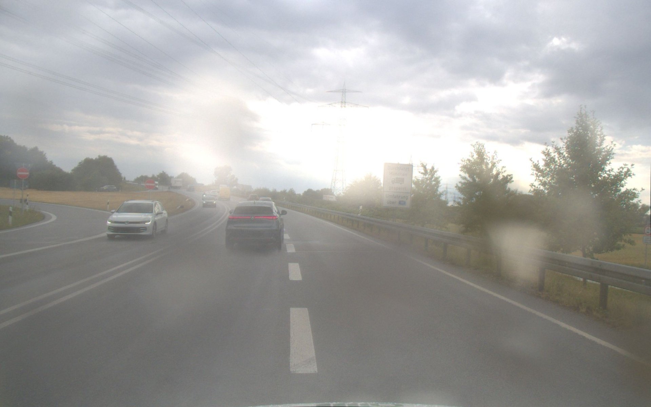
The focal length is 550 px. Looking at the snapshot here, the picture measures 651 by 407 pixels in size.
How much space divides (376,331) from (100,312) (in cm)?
386

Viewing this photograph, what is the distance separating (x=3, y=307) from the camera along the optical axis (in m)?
7.92

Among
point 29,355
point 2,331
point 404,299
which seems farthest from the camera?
point 404,299

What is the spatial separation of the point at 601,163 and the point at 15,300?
17.1 metres

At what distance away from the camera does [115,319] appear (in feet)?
23.4

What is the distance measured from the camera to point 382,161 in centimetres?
2950

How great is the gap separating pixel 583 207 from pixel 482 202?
11310mm

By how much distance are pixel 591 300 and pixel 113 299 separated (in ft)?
25.5

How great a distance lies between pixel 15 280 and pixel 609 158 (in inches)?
688

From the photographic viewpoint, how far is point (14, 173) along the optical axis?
123ft

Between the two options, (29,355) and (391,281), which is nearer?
(29,355)

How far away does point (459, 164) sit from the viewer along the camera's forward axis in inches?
1146

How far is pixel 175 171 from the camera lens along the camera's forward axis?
4224cm

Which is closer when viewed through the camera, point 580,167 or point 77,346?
point 77,346

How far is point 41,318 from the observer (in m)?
7.14

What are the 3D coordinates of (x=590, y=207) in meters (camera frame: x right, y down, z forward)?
(8.22, 0.21, 17.32)

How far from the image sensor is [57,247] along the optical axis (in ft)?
58.9

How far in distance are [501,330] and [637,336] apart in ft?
5.08

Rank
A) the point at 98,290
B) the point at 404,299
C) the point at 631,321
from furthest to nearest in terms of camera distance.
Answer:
the point at 98,290 → the point at 404,299 → the point at 631,321

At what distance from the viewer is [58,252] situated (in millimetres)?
16015

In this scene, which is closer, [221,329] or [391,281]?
[221,329]

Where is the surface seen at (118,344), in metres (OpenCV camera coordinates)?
(-2.29, 1.48, 5.91)

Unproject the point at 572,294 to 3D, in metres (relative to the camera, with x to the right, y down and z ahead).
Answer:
(4.28, 1.60, 9.72)
